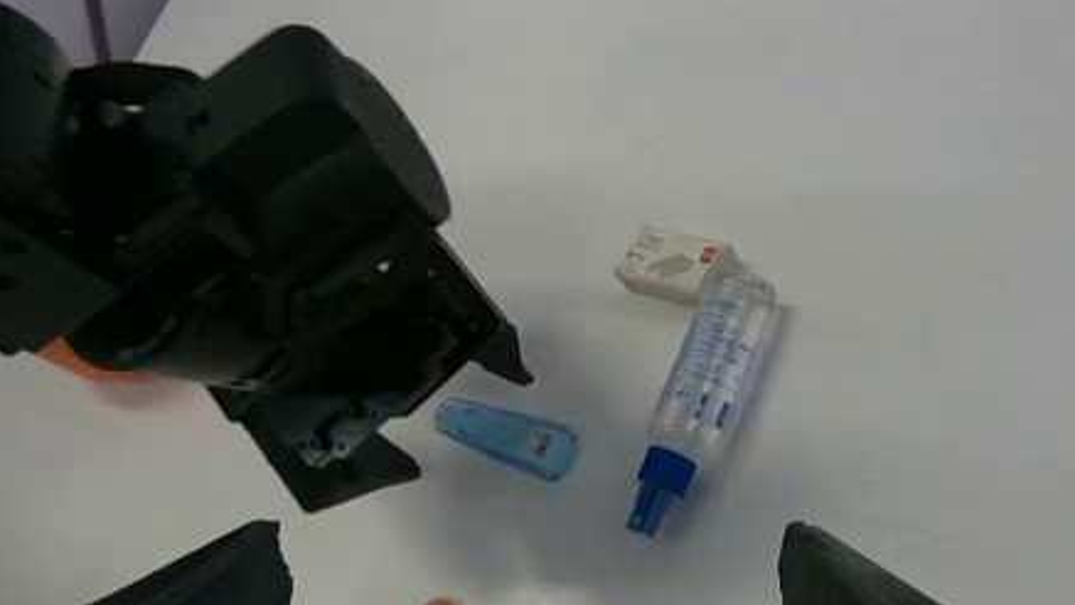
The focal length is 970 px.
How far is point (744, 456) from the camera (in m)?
0.429
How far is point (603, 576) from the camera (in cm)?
43.5
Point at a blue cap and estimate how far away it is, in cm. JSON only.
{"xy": [670, 468], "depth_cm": 41.8}
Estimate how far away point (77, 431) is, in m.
0.651
